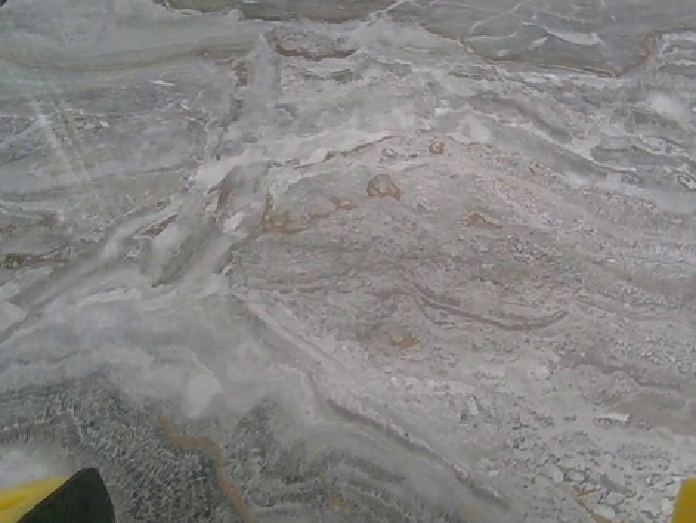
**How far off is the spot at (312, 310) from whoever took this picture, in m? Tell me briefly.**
Measured from the camera, the spot at (312, 310) is 0.199 metres away.

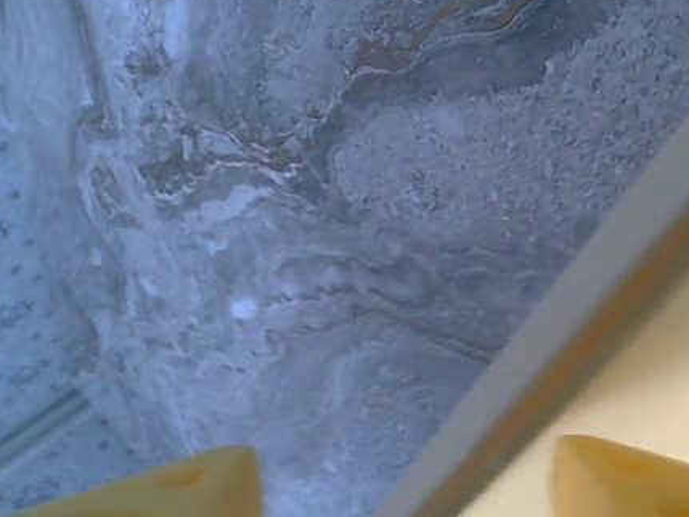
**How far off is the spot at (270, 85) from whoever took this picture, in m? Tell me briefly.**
Measured from the camera, the spot at (270, 85) is 0.242 metres away.

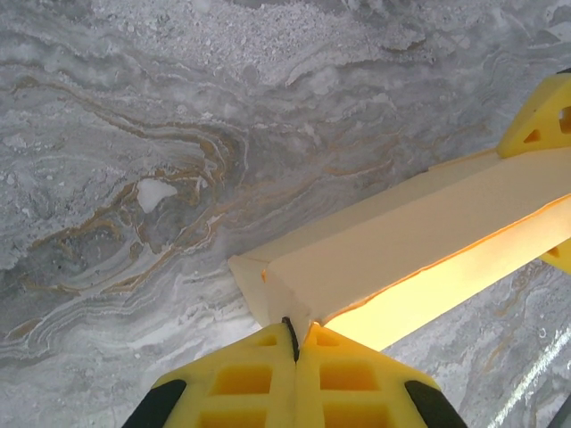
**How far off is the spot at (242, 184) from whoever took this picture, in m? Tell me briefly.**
Measured from the camera, the spot at (242, 184) is 0.214 metres away.

